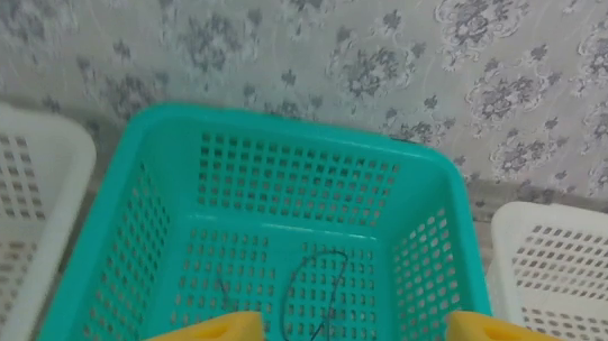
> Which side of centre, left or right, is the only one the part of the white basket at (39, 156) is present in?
left
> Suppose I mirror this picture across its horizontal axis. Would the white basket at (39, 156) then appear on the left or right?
left
